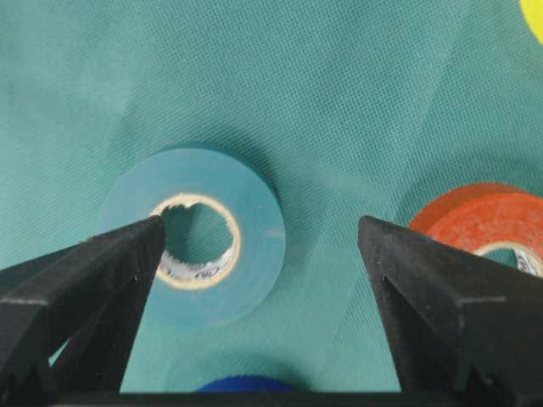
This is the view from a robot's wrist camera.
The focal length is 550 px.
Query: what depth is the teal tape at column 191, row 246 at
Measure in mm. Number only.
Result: 224
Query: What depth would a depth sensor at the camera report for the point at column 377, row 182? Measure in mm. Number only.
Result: 218
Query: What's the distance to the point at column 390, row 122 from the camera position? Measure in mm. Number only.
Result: 213
